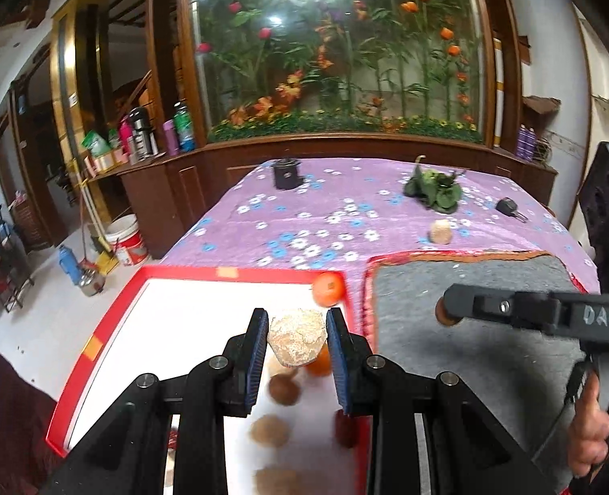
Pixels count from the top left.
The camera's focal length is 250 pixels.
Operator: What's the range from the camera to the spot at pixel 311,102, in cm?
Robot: approximately 123.3 cm
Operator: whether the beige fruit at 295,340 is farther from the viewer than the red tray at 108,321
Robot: nope
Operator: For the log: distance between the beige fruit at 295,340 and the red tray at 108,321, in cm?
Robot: approximately 23.8 cm
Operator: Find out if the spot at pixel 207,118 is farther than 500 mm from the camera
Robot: yep
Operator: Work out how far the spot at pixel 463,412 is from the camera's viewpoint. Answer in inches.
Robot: approximately 2.0 in
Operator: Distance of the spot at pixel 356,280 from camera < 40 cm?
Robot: yep
